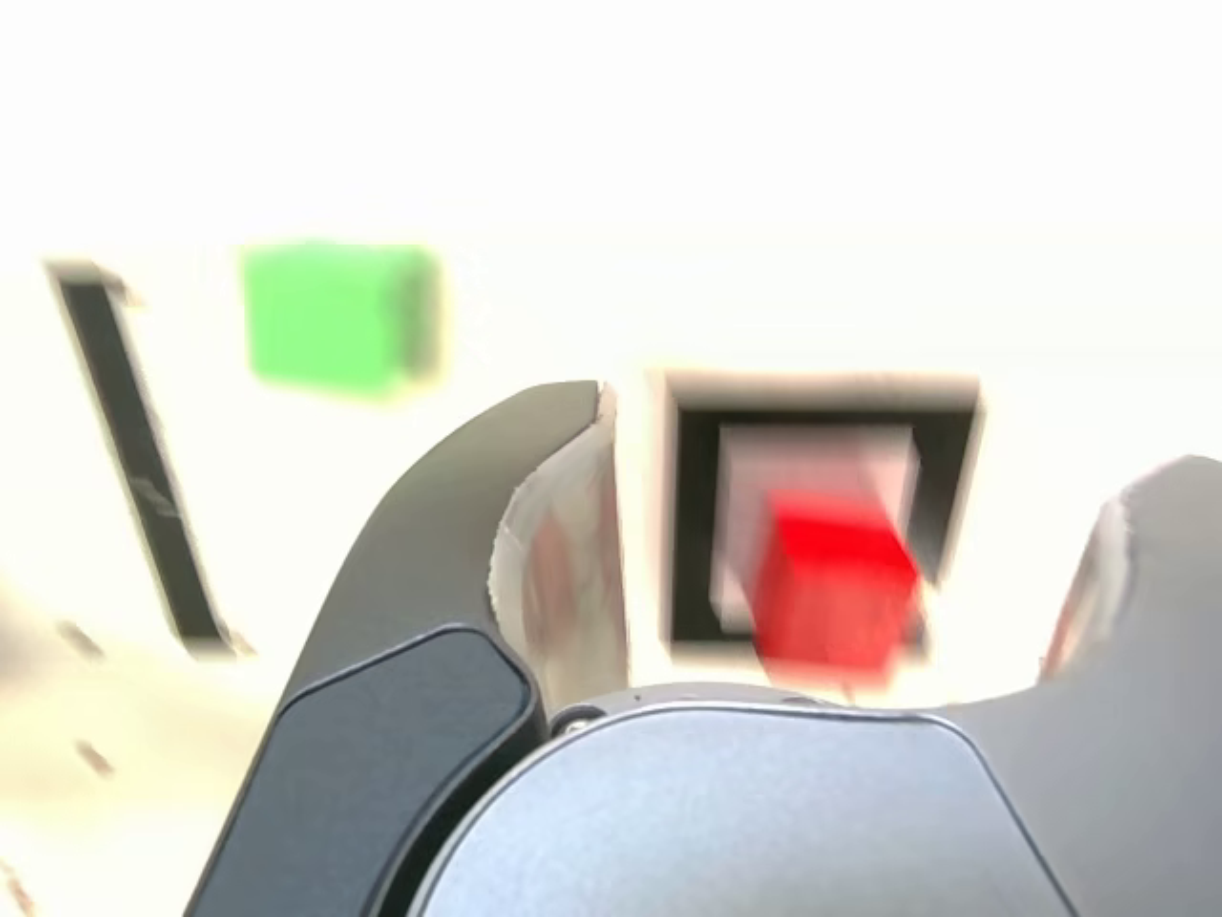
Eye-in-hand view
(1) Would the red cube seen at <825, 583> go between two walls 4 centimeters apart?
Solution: No
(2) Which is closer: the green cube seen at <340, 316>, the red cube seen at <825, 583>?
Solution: The green cube
